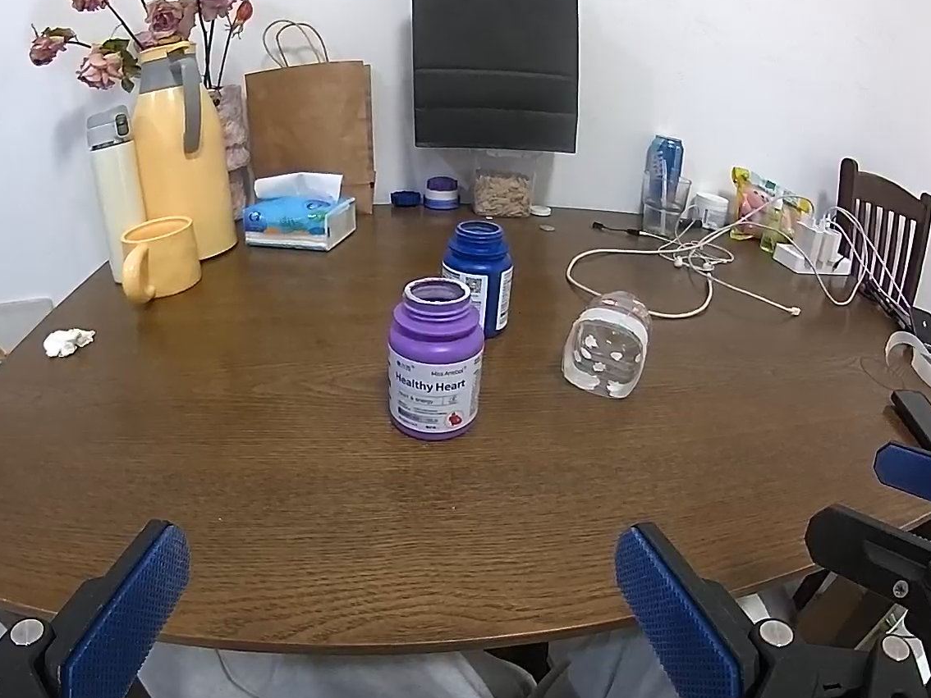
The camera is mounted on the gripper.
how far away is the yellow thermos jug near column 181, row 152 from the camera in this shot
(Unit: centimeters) The distance between the lens and the yellow thermos jug near column 181, row 152 is 55.7 centimeters.
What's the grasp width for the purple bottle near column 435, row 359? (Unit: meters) The true width of the purple bottle near column 435, row 359 is 0.060 meters.
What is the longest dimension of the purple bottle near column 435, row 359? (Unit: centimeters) In real life, the purple bottle near column 435, row 359 is about 10.9 centimeters long.
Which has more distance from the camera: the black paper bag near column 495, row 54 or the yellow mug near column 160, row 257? As for the yellow mug near column 160, row 257 and the black paper bag near column 495, row 54, the farther away is the black paper bag.
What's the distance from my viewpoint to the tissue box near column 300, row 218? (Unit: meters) From the lens, the tissue box near column 300, row 218 is about 0.643 meters away.
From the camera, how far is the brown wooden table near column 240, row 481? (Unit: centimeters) The z-distance from the camera to the brown wooden table near column 240, row 481 is 31.5 centimeters.
